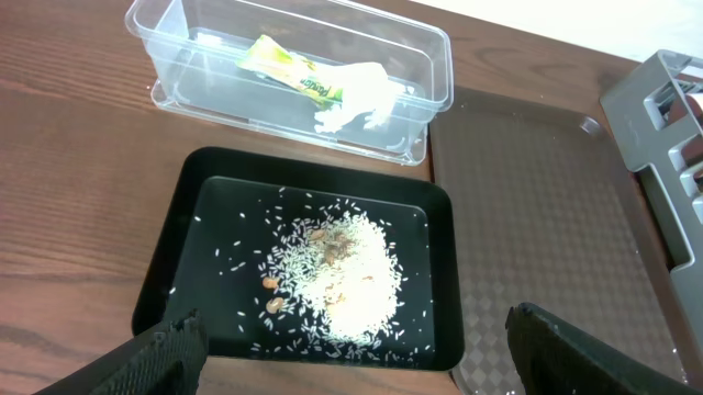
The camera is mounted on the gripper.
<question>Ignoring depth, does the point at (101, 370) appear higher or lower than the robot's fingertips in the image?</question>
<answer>The point at (101, 370) is lower in the image.</answer>
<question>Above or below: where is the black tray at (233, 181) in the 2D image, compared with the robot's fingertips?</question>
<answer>The black tray at (233, 181) appears above the robot's fingertips in the 2D image.</answer>
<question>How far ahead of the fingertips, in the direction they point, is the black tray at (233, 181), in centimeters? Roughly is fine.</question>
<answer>Depth-wise, along the approach, the black tray at (233, 181) lies in front of the fingers by 27cm.</answer>
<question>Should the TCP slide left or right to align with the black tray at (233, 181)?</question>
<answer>Measured against the claw, the black tray at (233, 181) lies left.</answer>
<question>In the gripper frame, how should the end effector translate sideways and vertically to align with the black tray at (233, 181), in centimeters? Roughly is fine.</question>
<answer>The in-plane displacement from the gripper axis to the black tray at (233, 181) amounts to 13cm to the left and 8cm down.</answer>
